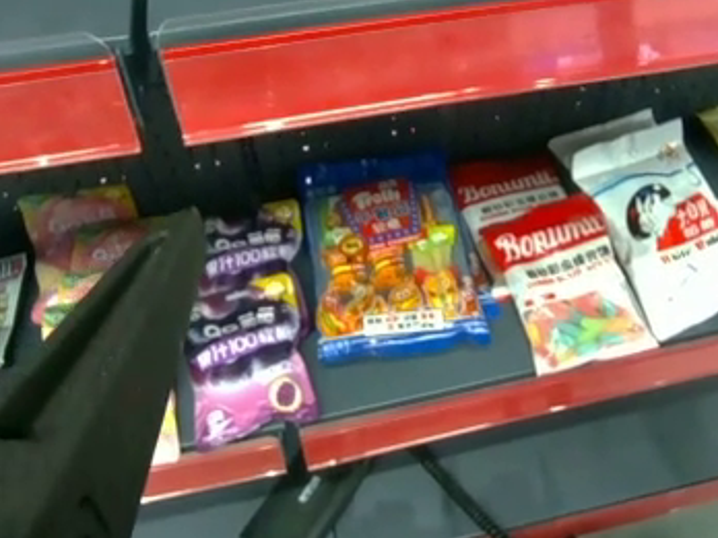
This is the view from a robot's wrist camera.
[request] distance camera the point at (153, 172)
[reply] About 28.5 inches from the camera.
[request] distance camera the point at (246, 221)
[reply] About 28.5 inches from the camera.
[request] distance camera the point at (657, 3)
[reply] About 11.5 inches from the camera.
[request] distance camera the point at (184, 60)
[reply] About 11.2 inches from the camera.
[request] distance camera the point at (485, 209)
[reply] About 28.0 inches from the camera.
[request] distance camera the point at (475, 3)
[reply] About 11.3 inches from the camera.
